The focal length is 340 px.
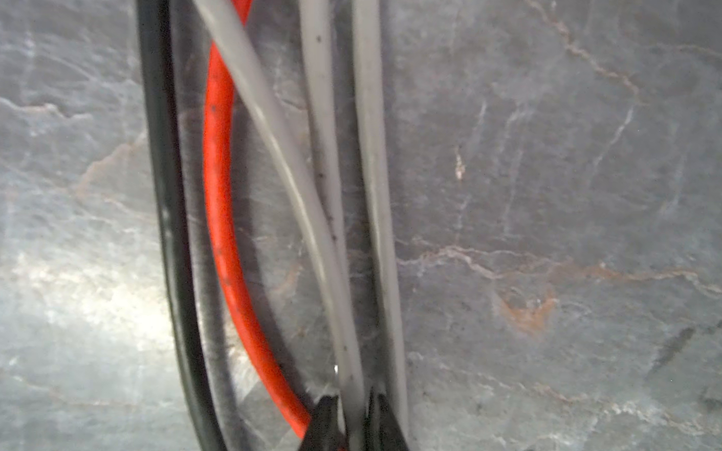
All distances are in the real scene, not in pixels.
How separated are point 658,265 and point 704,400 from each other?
0.186ft

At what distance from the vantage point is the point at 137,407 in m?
0.100

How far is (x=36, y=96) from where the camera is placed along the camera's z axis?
75 millimetres

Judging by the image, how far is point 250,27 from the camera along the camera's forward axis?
0.076 metres

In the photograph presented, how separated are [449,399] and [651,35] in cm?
10.8

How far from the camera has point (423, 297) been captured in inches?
3.92

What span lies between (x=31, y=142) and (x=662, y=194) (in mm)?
163

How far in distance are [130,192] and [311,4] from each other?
0.196 ft

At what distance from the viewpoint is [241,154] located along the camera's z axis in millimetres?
83

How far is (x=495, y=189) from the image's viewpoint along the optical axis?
3.66 inches

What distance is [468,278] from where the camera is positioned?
0.100m

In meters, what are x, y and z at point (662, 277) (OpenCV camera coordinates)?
(0.091, 0.015, 0.107)

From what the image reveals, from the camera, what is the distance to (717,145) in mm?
97

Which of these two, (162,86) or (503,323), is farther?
(503,323)

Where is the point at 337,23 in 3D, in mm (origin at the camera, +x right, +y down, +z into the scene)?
(-5, -43, 78)

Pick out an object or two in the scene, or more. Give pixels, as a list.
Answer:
- grey cable [277,137]

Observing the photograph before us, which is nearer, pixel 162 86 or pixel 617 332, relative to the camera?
pixel 162 86

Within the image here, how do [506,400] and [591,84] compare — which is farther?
[506,400]
